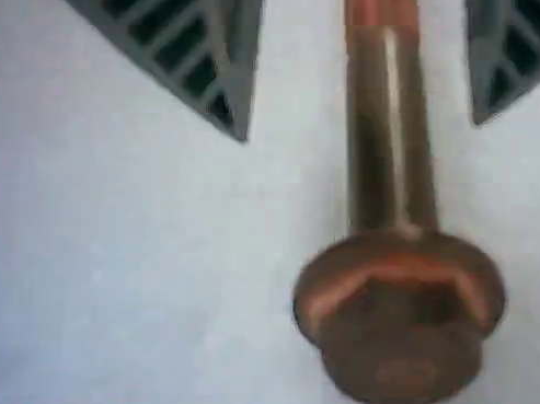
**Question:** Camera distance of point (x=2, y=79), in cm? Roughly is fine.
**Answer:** 14 centimeters

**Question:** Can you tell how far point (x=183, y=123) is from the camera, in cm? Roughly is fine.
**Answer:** 14 centimeters

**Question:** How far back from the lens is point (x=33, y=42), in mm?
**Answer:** 131 millimeters

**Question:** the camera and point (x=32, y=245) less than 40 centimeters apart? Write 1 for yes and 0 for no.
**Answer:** 1

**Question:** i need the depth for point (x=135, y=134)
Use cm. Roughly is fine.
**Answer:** 14 centimeters

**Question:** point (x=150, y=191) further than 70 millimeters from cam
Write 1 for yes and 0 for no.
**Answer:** 1

